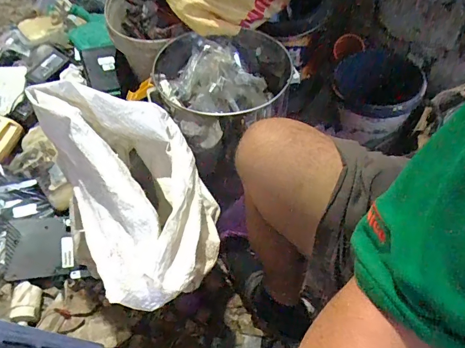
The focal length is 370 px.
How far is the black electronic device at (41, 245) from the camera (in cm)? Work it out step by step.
Endpoints: (0, 260), (74, 261)
Actual span ≈ 18.6 cm
Apparent span = √((74 − 0)² + (261 − 260)²) = 74 px
Distance from the camera = focal length × actual span / apparent span = 370 × 18.6 / 74 = 93.0 cm
